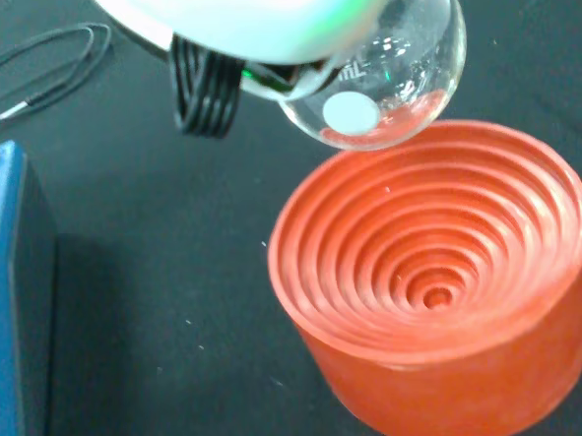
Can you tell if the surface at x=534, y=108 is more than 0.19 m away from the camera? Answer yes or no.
yes
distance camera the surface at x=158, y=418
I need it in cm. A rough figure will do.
about 23 cm
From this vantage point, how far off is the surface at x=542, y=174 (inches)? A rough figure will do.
about 7 in
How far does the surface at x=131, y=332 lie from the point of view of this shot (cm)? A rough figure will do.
about 26 cm
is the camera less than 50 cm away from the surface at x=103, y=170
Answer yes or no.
yes
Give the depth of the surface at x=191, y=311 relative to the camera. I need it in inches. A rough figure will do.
about 10 in
